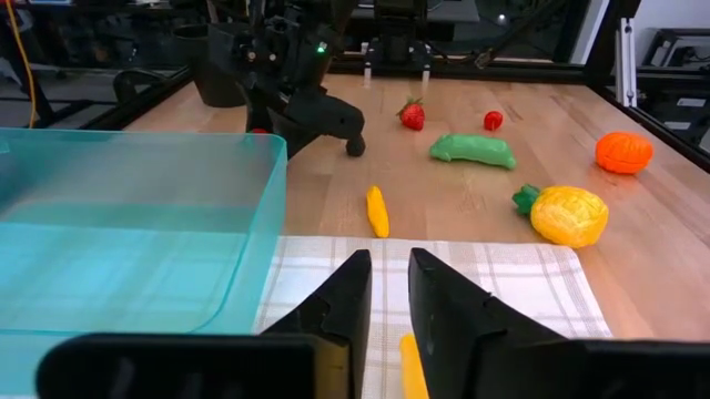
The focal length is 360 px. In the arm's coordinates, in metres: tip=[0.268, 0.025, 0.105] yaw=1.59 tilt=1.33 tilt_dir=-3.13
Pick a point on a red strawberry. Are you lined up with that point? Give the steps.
Red strawberry: at (411, 114)
Where the gripper would land, going straight down: below the image
Offset right in the image ≈ 0.062 m
Offset up in the image ≈ 0.381 m
Image right, in the arm's axes = (cos(yaw), sin(yaw)) = (cos(1.59), sin(1.59)) = (-0.019, 1.000)
Image up, in the arm's axes = (-sin(yaw), cos(yaw)) = (-1.000, -0.019)
Move = offset right × image right + offset up × image up = 0.062 × (-0.019, 1.000) + 0.381 × (-1.000, -0.019) = (-0.382, 0.055) m
Goal = tip + move = (0.268, 0.025) + (-0.382, 0.055) = (-0.114, 0.080) m
Distance to move = √((-0.382)² + 0.055²) = 0.386 m
Lined up (within 0.02 m)? 0.386 ≥ 0.02, so no
